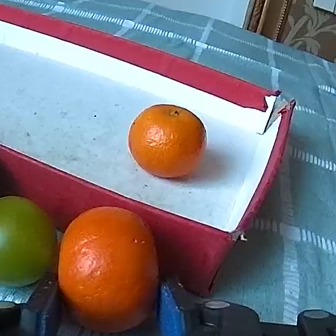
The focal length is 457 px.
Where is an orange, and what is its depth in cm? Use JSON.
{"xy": [167, 140], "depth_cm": 24.1}
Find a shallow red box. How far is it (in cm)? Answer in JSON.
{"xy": [16, 159], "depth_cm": 18.8}
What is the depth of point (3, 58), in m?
0.36
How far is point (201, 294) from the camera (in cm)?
18.7
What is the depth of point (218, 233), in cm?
16.9
